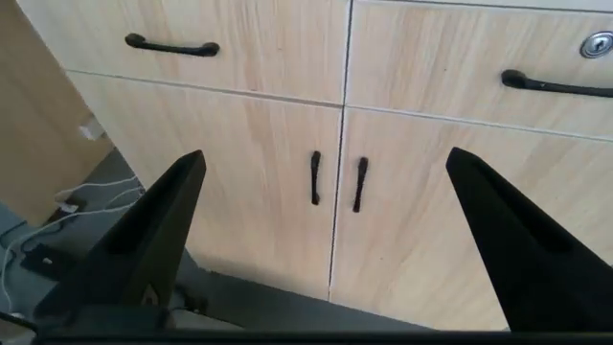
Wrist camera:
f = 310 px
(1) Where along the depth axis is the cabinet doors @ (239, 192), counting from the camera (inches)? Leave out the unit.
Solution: 26.9
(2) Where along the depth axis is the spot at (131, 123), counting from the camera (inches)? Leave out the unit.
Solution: 22.1
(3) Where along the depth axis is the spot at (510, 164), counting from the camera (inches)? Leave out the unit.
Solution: 17.6
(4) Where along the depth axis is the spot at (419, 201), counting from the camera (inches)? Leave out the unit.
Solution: 22.3
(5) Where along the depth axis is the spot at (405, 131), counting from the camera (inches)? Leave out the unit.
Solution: 17.2
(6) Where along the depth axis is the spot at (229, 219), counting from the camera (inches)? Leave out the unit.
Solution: 32.3
